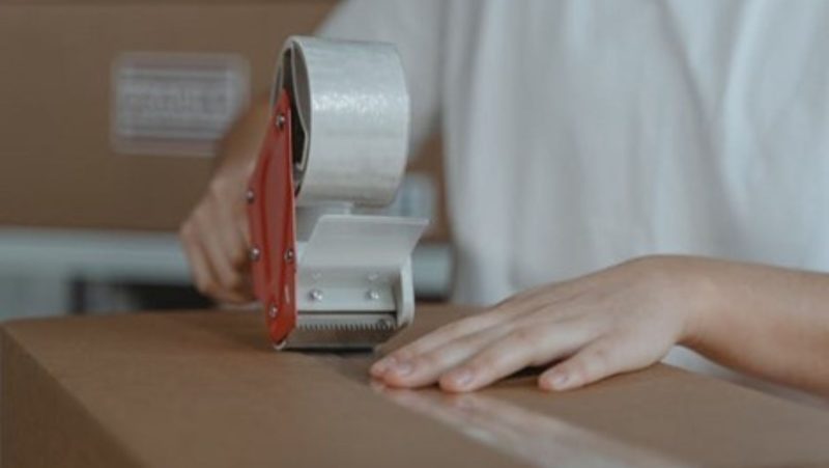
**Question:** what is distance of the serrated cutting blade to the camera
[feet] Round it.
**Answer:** 5 ft or so.

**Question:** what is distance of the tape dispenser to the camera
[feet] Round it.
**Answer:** 5 ft or so.

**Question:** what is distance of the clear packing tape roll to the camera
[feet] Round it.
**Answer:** 5 ft or so.

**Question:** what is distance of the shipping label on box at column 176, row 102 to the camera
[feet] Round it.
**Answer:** 7 ft or so.

